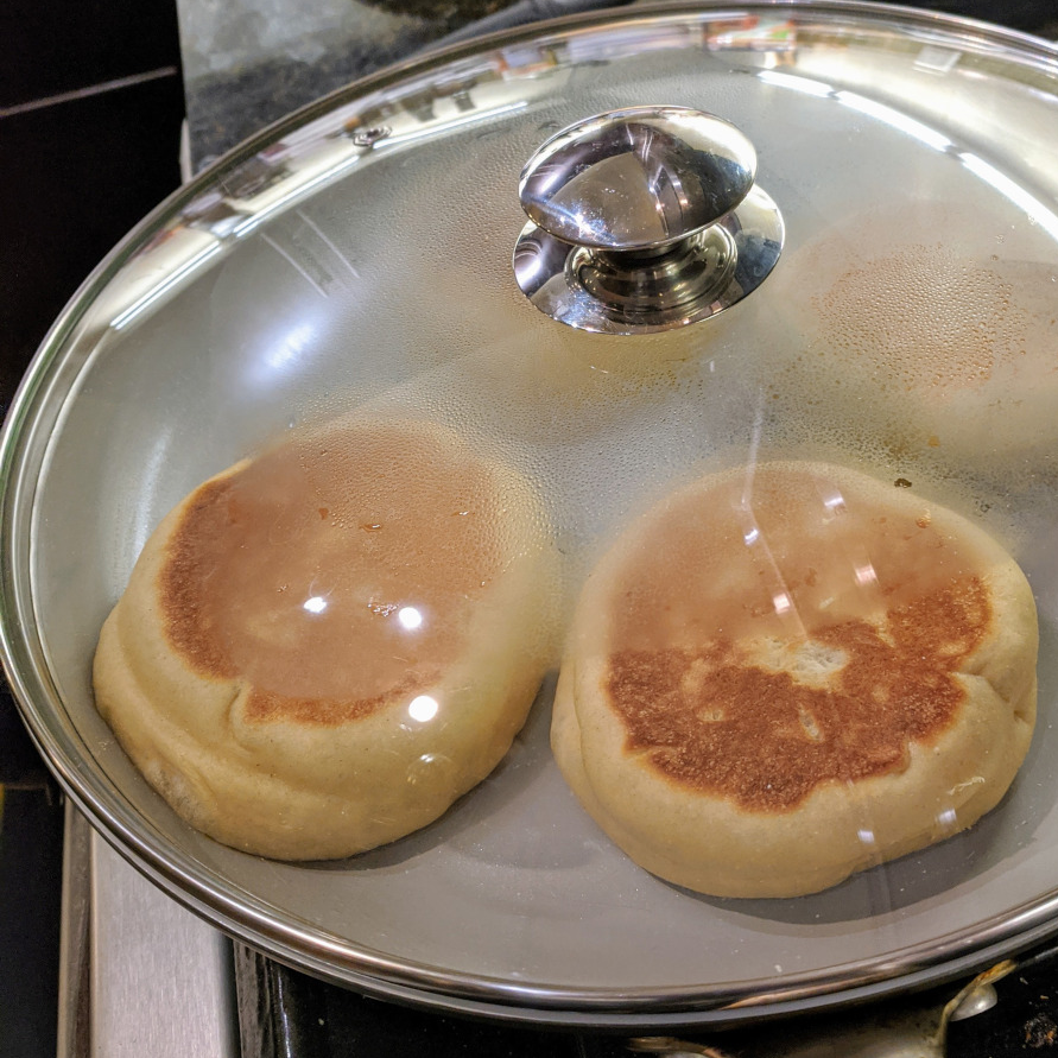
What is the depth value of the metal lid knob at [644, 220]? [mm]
348 mm
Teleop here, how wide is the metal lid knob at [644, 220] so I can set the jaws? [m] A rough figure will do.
0.06 m
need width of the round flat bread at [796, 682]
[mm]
100 mm
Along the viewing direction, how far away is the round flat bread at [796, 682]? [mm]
310 mm
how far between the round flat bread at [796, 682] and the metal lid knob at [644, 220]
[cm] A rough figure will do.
11 cm
